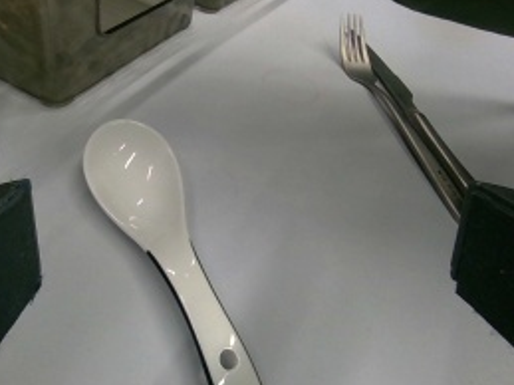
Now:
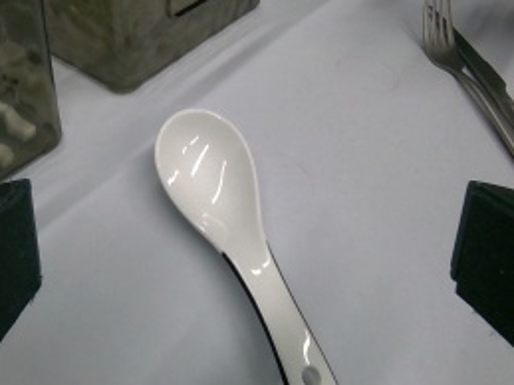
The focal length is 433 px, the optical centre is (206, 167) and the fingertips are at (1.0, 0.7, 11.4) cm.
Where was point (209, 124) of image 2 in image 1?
[135, 133]
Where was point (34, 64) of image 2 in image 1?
out of view
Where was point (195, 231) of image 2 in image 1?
[122, 232]
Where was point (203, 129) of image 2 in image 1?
[130, 138]
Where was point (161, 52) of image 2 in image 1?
[94, 68]
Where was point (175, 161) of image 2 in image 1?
[103, 168]
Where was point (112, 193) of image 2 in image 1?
[43, 200]
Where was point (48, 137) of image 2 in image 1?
out of view
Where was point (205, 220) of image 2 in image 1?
[132, 222]
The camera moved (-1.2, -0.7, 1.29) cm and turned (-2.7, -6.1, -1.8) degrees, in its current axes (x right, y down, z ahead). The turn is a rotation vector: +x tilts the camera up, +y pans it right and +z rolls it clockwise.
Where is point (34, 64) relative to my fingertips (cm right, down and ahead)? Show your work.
In image 1: out of view, so can't triangulate
Depth ≈ 16.8 cm
Right of the camera = (x − centre x) × depth ÷ focal length = (34 − 206) × 16.8 ÷ 433 = -6.7 cm
Down from the camera = (y − centre y) × depth ÷ focal length = (64 − 167) × 16.8 ÷ 433 = -4.0 cm
From the fingertips = (right, down, depth) − fingertips = (-6.7, -4.0, 16.8) − (1.0, 0.7, 11.4) = (-7.7, -4.7, 5.4) cm
Between the fingers? no
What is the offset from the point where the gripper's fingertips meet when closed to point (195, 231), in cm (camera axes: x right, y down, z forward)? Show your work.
In image 1: (122, 232)
Lens distortion: small
Corrected for the turn = (122, 232) rotated by (2.7, 6.1, 1.8) degrees = (168, 209)
Parallax in x = 168 − 195 = -27 px
Pixels from centre = 168 − 206 = -38 px
Depth = (focal length × move right − pixels from centre × move ahead) ÷ parallax = (433 × (-1.2) − (-38) × 1.29) ÷ (-27) = (-519.6 − (-49.02)) ÷ (-27) = -470.58 ÷ (-27) = 17.4 cm
Right of the camera = (x − centre x) × depth ÷ focal length = (195 − 206) × 17.4 ÷ 433 = -0.4 cm
Down from the camera = (y − centre y) × depth ÷ focal length = (231 − 167) × 17.4 ÷ 433 = 2.6 cm
From the fingertips = (right, down, depth) − fingertips = (-0.4, 2.6, 17.4) − (1.0, 0.7, 11.4) = (-1.4, 1.9, 6.0) cm
Between the fingers? no
